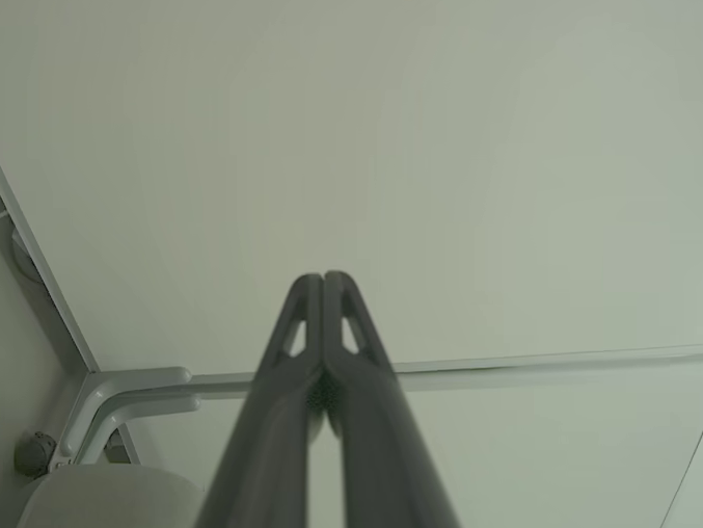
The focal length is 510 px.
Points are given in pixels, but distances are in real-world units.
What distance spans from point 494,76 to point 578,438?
0.772 meters

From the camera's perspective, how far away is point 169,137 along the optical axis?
2.166ft

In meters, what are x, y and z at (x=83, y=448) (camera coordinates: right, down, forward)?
(-0.481, 0.332, 0.896)

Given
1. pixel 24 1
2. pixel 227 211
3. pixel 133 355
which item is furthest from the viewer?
pixel 133 355

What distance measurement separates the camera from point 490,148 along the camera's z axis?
2.259ft

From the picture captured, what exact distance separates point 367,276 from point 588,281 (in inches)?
14.14

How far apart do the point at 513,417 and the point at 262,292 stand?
557 mm

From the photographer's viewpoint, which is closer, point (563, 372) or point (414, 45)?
point (414, 45)

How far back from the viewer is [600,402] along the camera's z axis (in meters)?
0.980

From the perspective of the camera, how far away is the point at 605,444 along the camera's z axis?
3.464 feet

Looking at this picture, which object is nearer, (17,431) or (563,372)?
(17,431)

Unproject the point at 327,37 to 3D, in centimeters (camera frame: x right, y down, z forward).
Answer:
(-2.8, -27.1, 59.6)

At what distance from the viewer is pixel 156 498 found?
653 millimetres

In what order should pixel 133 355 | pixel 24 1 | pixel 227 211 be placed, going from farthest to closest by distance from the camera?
1. pixel 133 355
2. pixel 227 211
3. pixel 24 1

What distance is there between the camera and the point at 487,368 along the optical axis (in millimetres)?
929

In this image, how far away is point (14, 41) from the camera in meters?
0.579

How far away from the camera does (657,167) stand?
2.326 ft

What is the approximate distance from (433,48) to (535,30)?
0.122m

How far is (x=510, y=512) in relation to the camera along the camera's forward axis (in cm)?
120.6

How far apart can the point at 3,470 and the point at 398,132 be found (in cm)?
77.7

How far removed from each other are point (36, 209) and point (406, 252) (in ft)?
1.804

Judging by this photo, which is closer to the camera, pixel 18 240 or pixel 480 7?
pixel 480 7

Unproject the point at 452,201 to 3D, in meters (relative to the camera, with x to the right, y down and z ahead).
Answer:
(0.146, -0.091, 0.733)
